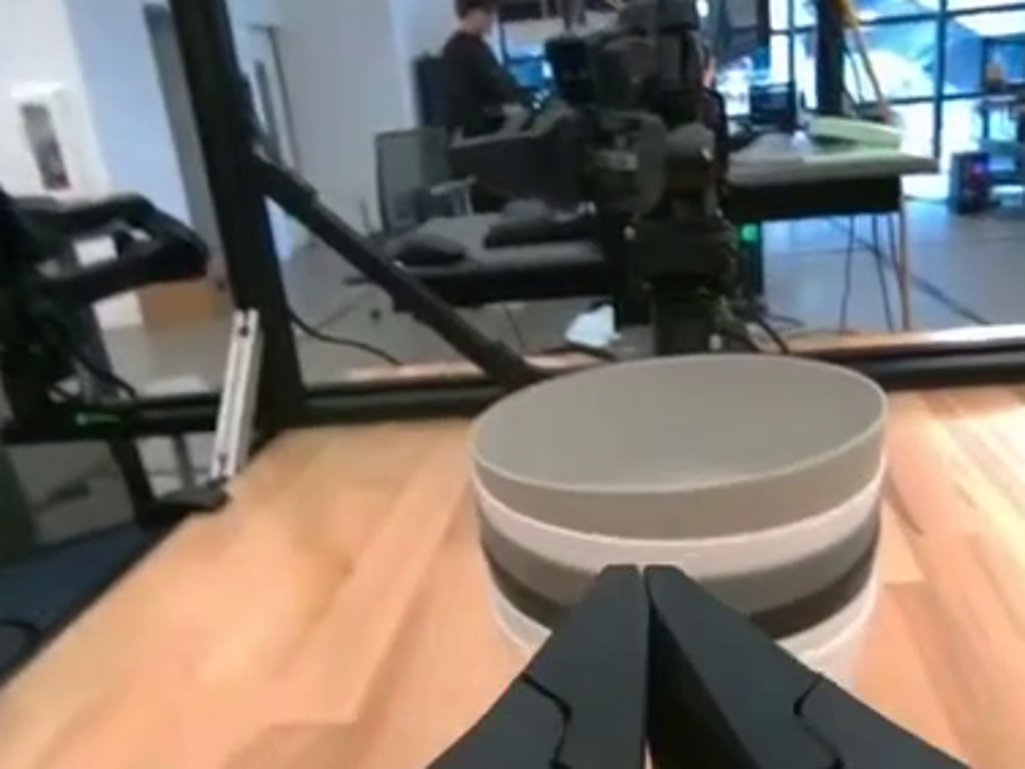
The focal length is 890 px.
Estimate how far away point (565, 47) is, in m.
0.585
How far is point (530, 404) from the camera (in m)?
0.387
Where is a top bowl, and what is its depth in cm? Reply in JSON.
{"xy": [723, 443], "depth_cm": 40.3}
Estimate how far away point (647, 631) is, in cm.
8.6
